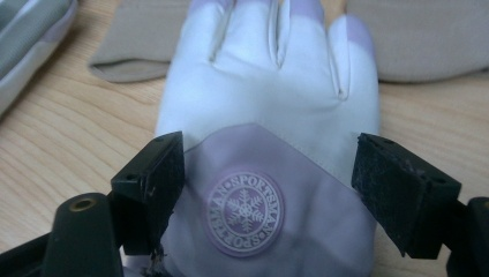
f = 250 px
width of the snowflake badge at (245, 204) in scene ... 24 mm
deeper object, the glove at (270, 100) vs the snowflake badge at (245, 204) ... The glove
